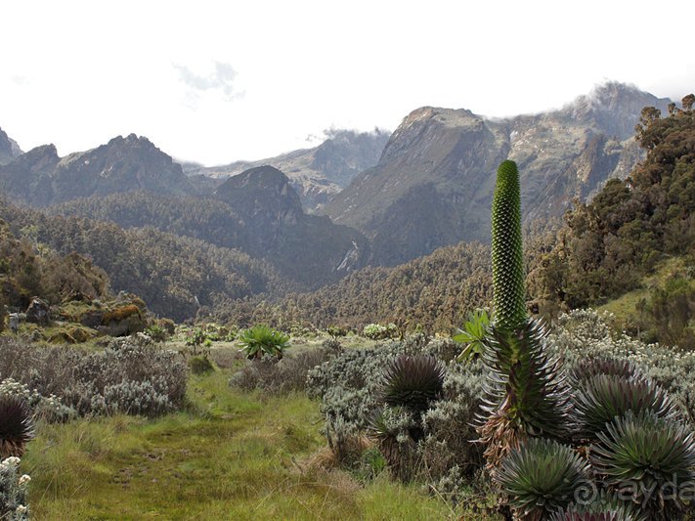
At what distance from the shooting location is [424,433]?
18.0 ft

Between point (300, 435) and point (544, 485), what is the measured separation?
5316 mm

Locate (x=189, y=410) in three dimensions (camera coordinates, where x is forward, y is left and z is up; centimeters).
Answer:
(949, 319, -303)

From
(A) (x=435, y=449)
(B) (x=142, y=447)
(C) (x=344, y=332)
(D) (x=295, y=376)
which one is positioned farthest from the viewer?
(C) (x=344, y=332)

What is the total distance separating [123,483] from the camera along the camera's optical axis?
554 centimetres

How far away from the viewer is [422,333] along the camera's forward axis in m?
13.7

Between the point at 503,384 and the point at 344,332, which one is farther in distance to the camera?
the point at 344,332

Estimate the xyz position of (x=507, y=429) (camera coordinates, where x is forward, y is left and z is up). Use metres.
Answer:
(3.29, -1.14, -1.20)

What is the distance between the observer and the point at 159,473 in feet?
19.6

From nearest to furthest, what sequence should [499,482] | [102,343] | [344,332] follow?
1. [499,482]
2. [102,343]
3. [344,332]

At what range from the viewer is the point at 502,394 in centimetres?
337

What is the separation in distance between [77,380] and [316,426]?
480cm

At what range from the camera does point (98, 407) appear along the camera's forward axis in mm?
8233

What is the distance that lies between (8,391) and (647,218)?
28.3 metres

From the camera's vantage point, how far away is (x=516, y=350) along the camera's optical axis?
3.23 meters

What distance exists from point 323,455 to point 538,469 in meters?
3.71

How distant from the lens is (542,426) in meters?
3.20

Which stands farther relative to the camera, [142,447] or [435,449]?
[142,447]

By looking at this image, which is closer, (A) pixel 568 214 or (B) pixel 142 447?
(B) pixel 142 447

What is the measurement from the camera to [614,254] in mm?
23371

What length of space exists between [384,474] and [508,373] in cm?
261

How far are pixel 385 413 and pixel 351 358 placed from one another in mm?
6191

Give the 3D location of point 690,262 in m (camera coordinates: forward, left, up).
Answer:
(20.10, -15.06, -0.09)
